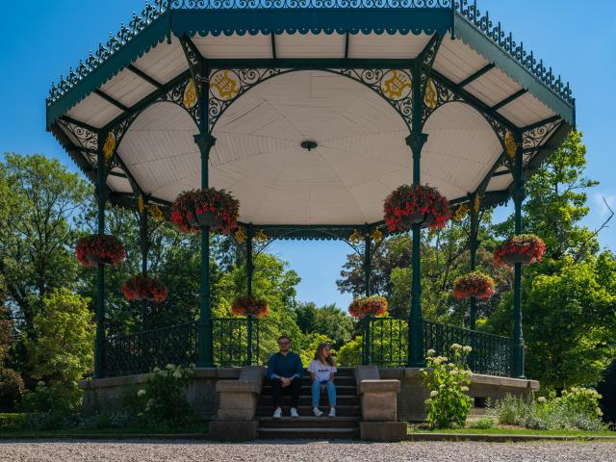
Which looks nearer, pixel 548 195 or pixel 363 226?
pixel 363 226

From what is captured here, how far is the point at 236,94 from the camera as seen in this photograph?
13430 mm

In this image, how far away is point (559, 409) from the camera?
13531 mm

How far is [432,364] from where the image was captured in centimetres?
1316

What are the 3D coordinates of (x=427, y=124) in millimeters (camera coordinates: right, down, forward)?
(2524, -2240, 16250)

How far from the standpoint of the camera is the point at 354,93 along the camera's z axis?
48.7ft

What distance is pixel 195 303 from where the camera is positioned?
41031 millimetres

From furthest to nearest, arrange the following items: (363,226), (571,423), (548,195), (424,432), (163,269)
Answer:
(163,269), (548,195), (363,226), (571,423), (424,432)

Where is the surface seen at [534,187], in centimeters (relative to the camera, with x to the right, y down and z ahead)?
(875, -169, 2977)

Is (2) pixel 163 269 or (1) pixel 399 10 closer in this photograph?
(1) pixel 399 10

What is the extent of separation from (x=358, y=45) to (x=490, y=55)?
2171 millimetres

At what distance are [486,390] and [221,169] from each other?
8666mm

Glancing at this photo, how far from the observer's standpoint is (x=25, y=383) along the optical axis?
3425 centimetres

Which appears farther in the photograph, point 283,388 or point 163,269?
point 163,269

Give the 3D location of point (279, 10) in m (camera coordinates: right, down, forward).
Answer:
(-0.44, -3.40, 11.86)

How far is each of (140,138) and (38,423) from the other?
6517 mm

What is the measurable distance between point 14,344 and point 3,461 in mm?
27181

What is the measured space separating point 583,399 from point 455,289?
13.4 ft

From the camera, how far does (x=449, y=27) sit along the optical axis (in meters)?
11.8

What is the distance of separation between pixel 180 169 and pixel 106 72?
5.66m

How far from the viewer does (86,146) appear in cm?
1638

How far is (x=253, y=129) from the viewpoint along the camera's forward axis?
55.1ft

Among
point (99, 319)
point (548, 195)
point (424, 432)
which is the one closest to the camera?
point (424, 432)
